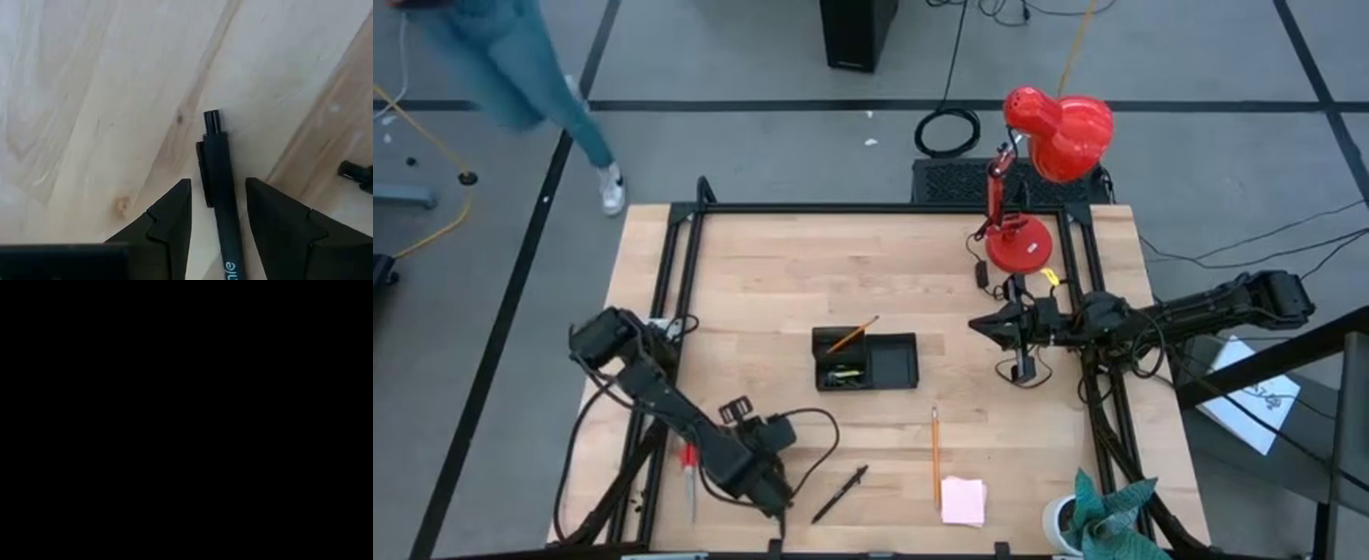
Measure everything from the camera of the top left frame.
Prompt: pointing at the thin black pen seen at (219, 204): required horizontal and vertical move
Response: 0.1 centimeters right, 0.7 centimeters down

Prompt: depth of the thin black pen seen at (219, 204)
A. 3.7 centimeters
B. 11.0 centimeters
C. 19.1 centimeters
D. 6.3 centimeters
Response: B.

